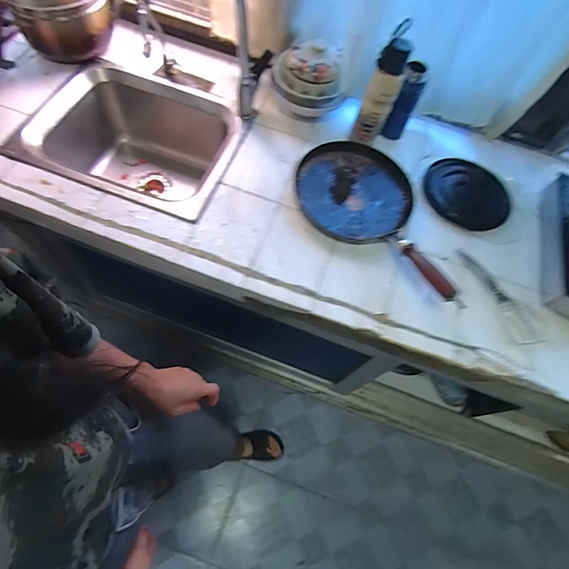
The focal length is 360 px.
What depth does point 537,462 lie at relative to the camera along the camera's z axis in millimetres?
1248

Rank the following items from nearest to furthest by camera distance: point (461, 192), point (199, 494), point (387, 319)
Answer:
1. point (387, 319)
2. point (461, 192)
3. point (199, 494)

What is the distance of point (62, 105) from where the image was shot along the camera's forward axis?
86.0 cm

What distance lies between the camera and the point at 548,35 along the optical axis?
772 millimetres

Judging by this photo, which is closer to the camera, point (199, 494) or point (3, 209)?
point (3, 209)

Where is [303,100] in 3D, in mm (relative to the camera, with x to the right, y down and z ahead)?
(45, -453, 882)

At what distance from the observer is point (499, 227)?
860 mm

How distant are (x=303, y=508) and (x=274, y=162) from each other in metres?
1.078

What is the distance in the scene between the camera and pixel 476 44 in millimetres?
816

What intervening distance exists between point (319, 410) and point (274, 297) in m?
0.740

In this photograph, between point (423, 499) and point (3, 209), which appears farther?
point (423, 499)

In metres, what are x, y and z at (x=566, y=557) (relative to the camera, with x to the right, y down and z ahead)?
(0.887, 0.863, 1.160)

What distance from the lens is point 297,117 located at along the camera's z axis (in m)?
0.914

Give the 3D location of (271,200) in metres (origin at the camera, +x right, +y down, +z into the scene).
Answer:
(-0.031, -0.195, 0.829)

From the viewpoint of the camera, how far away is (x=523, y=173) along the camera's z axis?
0.978 metres

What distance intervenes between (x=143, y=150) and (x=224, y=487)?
1.101 metres

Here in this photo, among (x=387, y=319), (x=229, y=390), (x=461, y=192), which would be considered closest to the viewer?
(x=387, y=319)

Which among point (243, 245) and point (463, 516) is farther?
point (463, 516)

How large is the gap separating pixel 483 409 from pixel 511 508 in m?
0.341

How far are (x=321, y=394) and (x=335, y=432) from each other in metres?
0.145

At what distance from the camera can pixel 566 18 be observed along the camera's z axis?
0.740 metres

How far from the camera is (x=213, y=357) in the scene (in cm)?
128.7

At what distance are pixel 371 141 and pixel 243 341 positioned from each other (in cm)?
75.8
